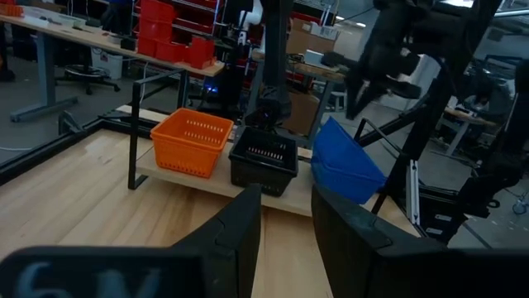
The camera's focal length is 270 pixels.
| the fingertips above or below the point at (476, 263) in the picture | above |
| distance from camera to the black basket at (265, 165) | 16.7in |
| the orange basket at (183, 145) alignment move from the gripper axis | left 5.5in, down 3.0in |
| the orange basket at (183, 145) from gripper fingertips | 13.3in |
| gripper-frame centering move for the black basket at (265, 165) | left 0.5in, down 4.3in |
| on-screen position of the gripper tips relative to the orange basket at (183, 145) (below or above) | below |
